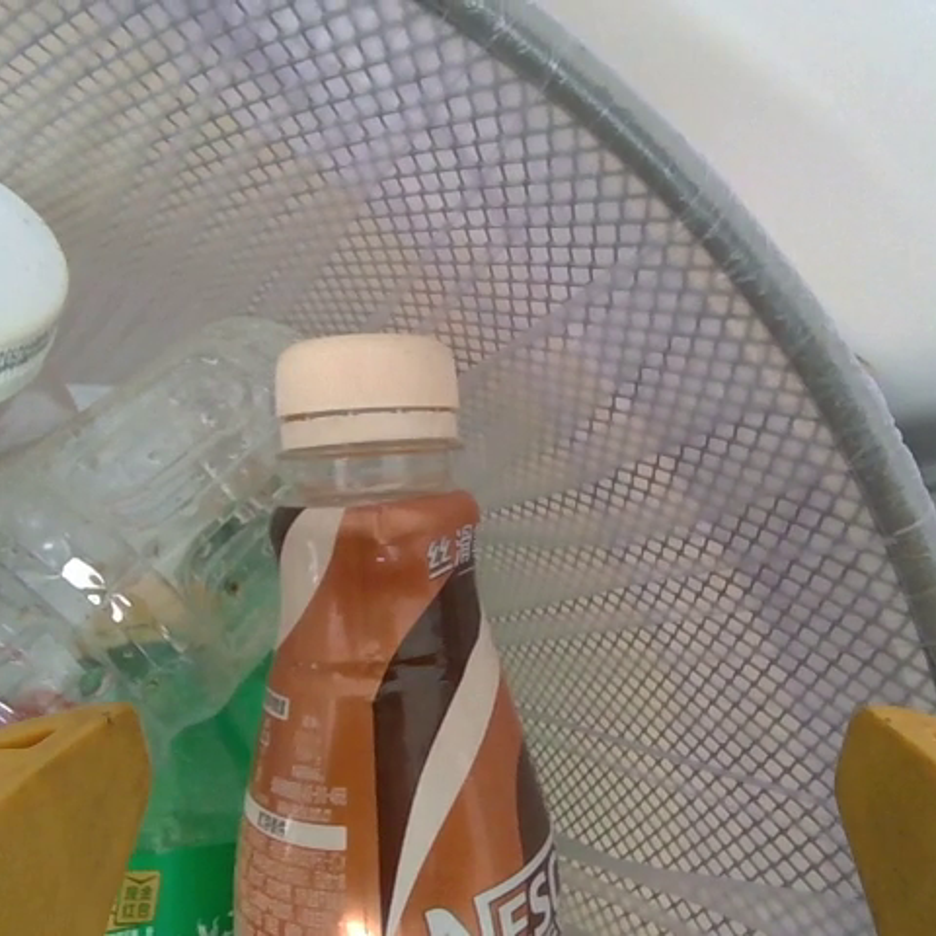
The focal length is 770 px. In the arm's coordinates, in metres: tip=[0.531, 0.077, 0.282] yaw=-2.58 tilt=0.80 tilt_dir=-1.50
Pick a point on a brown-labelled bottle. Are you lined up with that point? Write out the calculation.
Brown-labelled bottle: at (377, 702)
Going straight down, the gripper lands at: (416, 718)
Gap right in the picture ≈ -0.006 m
Gap up in the picture ≈ 0.003 m
Picture right, in the arm's axes = (cos(yaw), sin(yaw)) = (cos(-2.58), sin(-2.58)) = (-0.846, -0.533)
Picture up, in the arm's axes = (-sin(yaw), cos(yaw)) = (0.533, -0.846)
Move = gap right · picture right + gap up · picture up = -0.006 · (-0.846, -0.533) + 0.003 · (0.533, -0.846) = (0.007, 0.001) m
New position = tip + move = (0.531, 0.077) + (0.007, 0.001) = (0.538, 0.078) m
Length of the move = √(0.007² + 0.001²) = 0.007 m
Lined up (within 0.02 m)? 0.007 < 0.02, so yes
